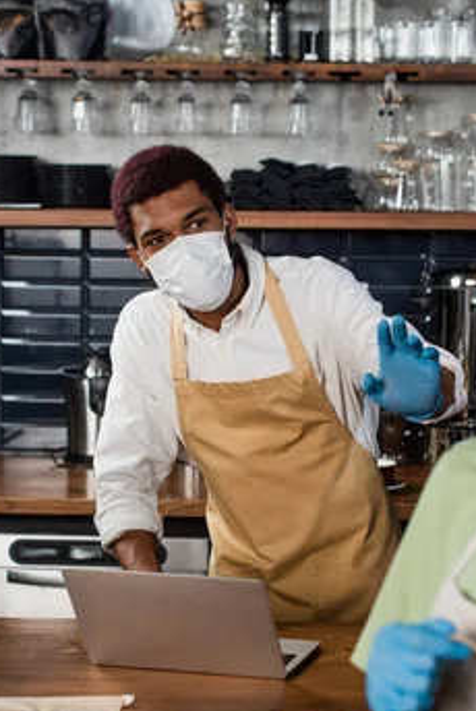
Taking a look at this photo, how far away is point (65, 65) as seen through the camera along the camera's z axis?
5.42m

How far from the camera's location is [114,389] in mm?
3332

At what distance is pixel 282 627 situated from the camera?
290 cm

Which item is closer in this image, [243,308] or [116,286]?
[243,308]

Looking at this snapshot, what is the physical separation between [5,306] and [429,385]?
3.16 meters

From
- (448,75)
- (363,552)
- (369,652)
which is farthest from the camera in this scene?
(448,75)

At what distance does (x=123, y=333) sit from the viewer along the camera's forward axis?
132 inches

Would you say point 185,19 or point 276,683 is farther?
point 185,19

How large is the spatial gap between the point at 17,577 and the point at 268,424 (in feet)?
5.22

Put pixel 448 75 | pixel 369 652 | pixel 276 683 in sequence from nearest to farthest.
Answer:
pixel 369 652
pixel 276 683
pixel 448 75

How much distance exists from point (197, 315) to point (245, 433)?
0.26m

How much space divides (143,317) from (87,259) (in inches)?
96.2

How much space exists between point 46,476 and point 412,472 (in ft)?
3.77

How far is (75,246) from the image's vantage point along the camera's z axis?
574 cm

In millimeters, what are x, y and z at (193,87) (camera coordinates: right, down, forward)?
(-155, -940, 5713)

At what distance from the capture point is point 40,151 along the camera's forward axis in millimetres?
5750

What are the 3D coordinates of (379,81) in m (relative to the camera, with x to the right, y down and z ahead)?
(0.49, -0.95, 5.60)

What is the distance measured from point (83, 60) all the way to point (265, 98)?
67 centimetres

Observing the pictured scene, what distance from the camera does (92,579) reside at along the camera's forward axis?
96.5 inches

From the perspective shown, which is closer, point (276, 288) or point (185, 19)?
point (276, 288)

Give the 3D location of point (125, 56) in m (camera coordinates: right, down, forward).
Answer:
(-0.39, -1.04, 5.67)

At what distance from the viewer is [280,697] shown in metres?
2.41

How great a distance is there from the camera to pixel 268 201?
5.37m
